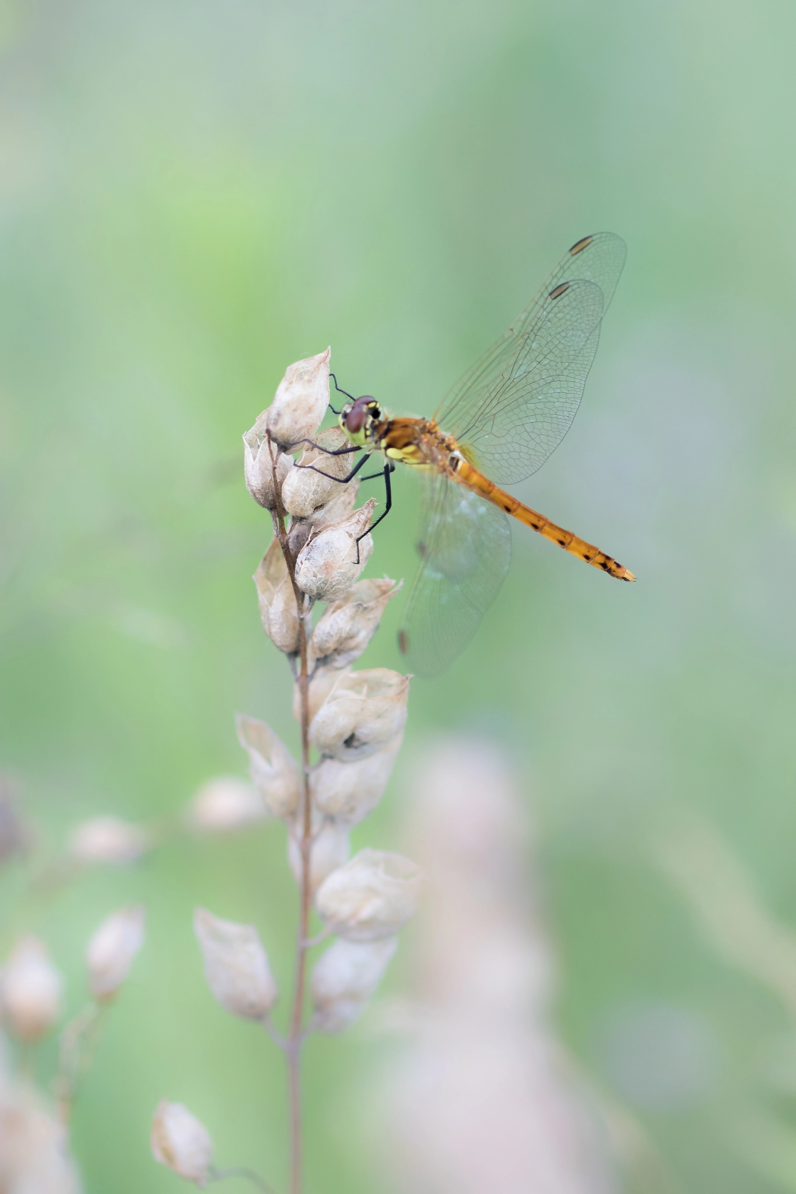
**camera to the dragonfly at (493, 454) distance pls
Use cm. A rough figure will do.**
11 centimeters.

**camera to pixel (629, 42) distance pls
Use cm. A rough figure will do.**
15 centimeters.

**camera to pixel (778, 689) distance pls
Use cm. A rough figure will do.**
12 centimeters.

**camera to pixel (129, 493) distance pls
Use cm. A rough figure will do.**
12 centimeters.

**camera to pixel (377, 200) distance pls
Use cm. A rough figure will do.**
14 centimeters.

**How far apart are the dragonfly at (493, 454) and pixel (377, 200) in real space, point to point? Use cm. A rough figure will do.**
4 centimeters.

